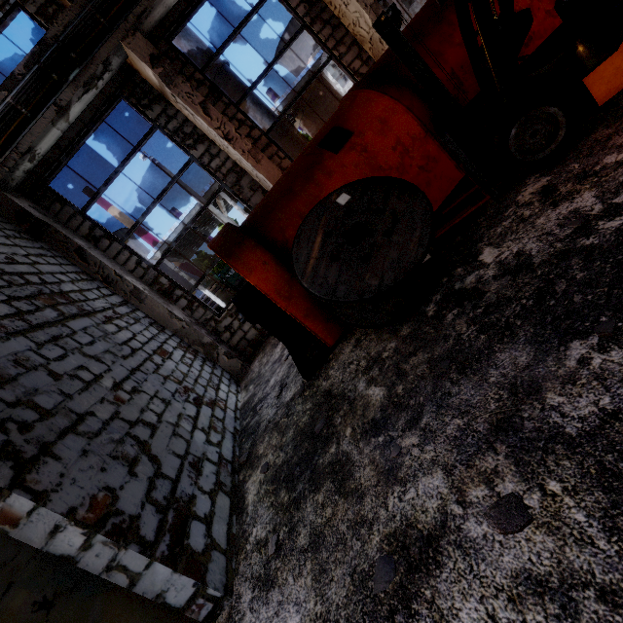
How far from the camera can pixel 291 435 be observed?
3.86m

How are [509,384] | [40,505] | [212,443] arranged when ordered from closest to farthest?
[509,384] → [40,505] → [212,443]

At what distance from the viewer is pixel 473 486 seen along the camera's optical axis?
171 cm

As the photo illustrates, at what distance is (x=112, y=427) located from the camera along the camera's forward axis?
11.4 feet

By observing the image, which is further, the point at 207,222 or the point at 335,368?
the point at 207,222

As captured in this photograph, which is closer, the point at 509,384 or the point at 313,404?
the point at 509,384

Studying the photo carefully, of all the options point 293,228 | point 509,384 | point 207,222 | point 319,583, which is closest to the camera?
point 509,384

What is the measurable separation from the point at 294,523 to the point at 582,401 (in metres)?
2.43

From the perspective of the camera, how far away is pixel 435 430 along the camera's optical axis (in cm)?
216

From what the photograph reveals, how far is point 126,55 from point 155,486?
8548 mm

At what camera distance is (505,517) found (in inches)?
57.6

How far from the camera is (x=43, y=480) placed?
2463 mm

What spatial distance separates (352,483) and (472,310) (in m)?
1.79

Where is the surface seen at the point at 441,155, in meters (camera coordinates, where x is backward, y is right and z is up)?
(-4.54, 1.89, 2.27)

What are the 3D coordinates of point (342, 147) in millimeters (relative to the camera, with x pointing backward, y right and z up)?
(-4395, 433, 2314)

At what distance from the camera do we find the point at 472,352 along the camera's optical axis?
94.3 inches

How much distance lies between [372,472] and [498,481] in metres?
1.03

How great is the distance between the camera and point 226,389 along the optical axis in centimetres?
680

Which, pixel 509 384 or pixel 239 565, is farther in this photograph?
pixel 239 565

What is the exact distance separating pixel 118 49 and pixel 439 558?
955 cm

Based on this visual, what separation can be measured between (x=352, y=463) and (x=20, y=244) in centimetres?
708

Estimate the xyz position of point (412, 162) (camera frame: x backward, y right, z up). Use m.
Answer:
(-4.46, 1.44, 2.14)

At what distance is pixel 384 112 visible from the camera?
4.38 meters
